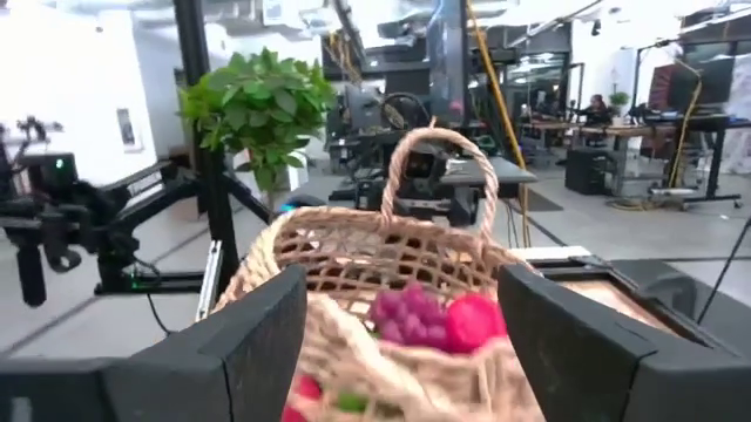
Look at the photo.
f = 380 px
What lateral correction lines the TCP up with the produce near (465, 333)? [meters]

Right 0.069 meters.

What is the depth value of the produce near (465, 333)? [meters]

0.328 meters.

Hand frame: the produce near (465, 333)'s up/down offset from the tool axis? [meters]

Down 0.156 meters.

